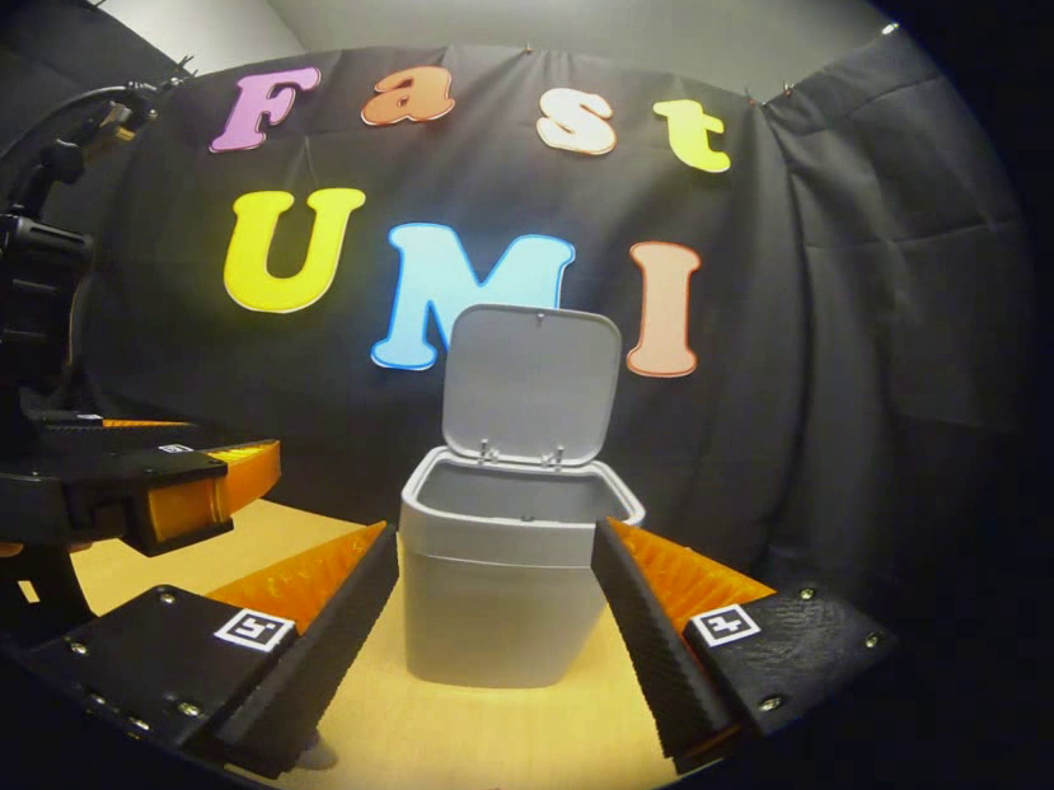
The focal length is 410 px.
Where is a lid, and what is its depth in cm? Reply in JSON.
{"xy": [534, 358], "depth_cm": 43.9}
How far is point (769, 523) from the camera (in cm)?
73.1
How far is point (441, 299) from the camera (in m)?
0.692
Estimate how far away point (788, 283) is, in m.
0.747
